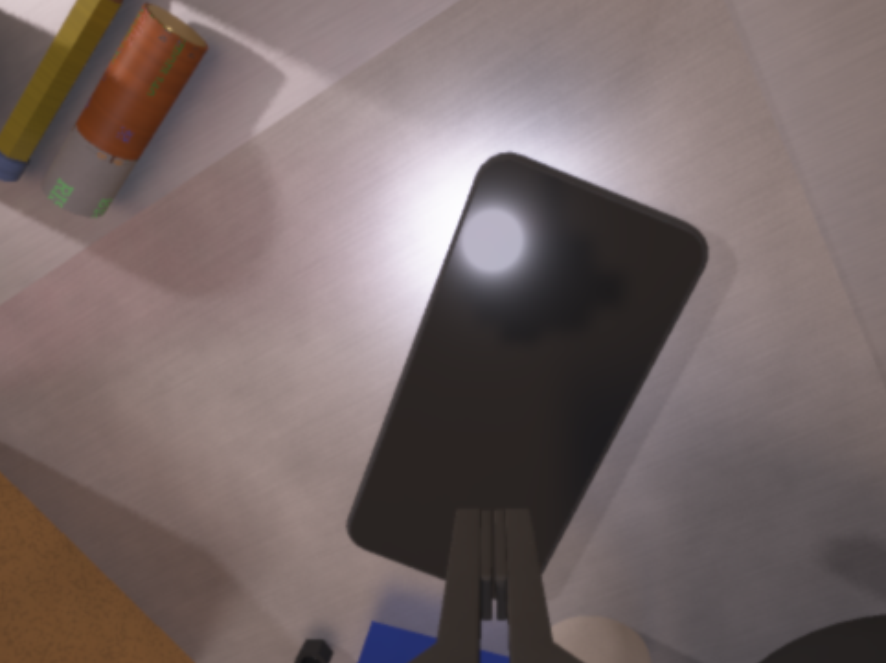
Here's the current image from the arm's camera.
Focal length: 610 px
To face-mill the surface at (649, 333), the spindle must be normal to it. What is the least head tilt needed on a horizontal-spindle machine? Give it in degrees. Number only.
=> 90
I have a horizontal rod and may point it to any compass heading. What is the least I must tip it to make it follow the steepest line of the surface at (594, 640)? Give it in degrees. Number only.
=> 89
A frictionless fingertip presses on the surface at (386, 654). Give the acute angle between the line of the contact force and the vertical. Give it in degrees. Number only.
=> 90
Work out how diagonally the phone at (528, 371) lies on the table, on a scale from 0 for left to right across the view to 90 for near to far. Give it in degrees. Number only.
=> 70
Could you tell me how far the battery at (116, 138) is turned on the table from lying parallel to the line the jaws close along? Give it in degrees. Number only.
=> 48
